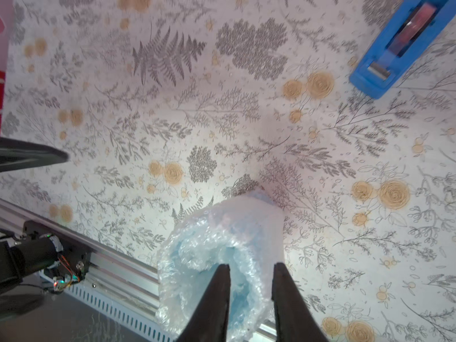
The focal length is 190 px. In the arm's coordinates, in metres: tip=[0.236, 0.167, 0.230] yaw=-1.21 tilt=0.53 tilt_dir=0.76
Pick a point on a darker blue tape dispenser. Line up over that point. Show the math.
Darker blue tape dispenser: pixel (421, 18)
Going straight down, the gripper lands at: (281, 204)
Error right in the image ≈ 0.157 m
Error up in the image ≈ 0.208 m
Image right, in the arm's axes = (cos(yaw), sin(yaw)) = (cos(-1.21), sin(-1.21)) = (0.353, -0.936)
Image up, in the arm's axes = (-sin(yaw), cos(yaw)) = (0.936, 0.353)
Move = error right × image right + error up × image up = 0.157 × (0.353, -0.936) + 0.208 × (0.936, 0.353) = (0.250, -0.074) m
Goal = tip + move = (0.236, 0.167) + (0.250, -0.074) = (0.486, 0.093) m
Distance to move = √(0.250² + (-0.074)²) = 0.261 m
Lined up before the move (within 0.02 m)? 0.261 ≥ 0.02, so no
